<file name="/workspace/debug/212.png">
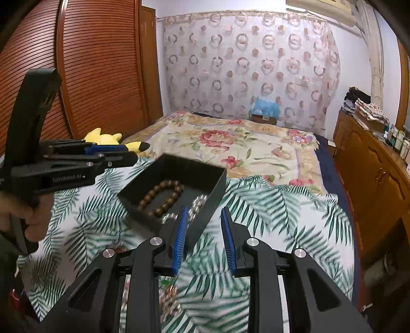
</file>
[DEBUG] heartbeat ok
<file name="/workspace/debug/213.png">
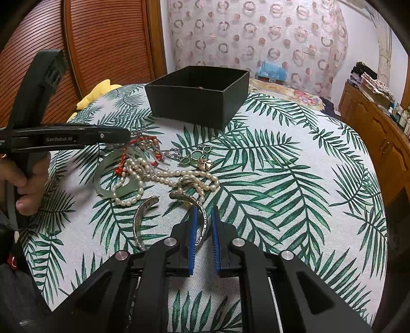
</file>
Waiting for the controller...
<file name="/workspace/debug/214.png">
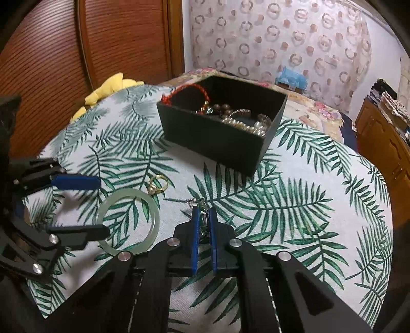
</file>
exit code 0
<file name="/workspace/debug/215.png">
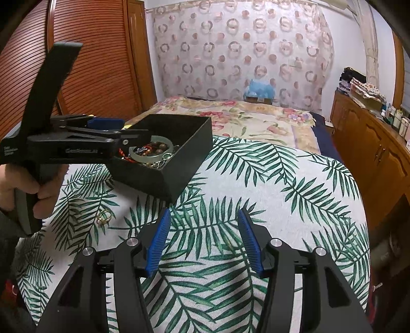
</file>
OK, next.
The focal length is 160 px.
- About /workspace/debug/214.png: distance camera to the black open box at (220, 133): 14 cm
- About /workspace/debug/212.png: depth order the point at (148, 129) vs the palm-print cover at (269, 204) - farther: the point at (148, 129)
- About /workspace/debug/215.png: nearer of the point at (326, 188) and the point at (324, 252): the point at (324, 252)
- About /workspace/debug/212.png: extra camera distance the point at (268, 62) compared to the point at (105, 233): 119 cm
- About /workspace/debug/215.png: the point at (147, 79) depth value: 187 cm
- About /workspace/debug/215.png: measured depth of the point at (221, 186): 20 cm
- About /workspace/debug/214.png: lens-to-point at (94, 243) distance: 12 cm
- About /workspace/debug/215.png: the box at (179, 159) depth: 17 cm
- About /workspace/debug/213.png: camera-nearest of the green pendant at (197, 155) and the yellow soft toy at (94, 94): the green pendant
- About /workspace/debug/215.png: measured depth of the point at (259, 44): 130 cm
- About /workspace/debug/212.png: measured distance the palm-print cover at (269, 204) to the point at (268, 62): 189 cm
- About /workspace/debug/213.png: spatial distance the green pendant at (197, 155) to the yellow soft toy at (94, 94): 71 cm
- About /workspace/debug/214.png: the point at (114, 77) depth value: 54 cm
